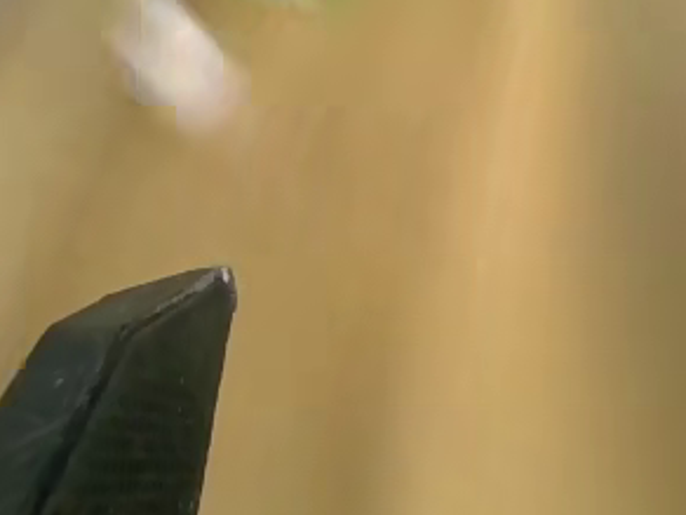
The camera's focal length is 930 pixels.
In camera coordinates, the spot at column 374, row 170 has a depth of 310 mm.
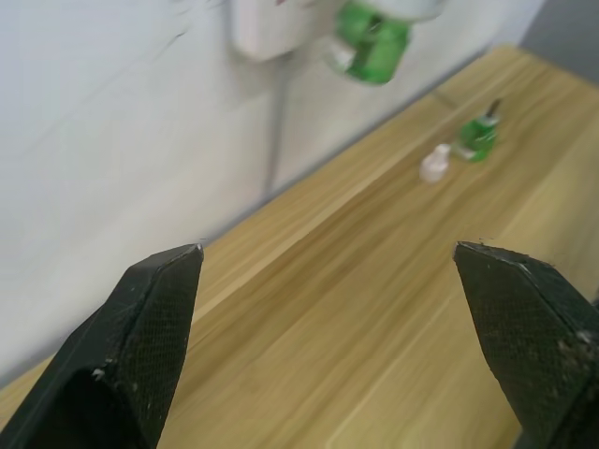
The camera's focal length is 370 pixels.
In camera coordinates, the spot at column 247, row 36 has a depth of 208 mm.
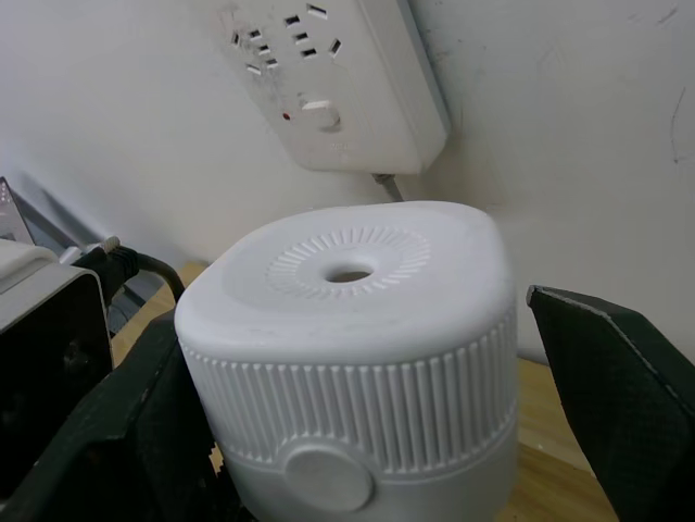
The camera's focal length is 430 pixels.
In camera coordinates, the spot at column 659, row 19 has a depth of 117 mm.
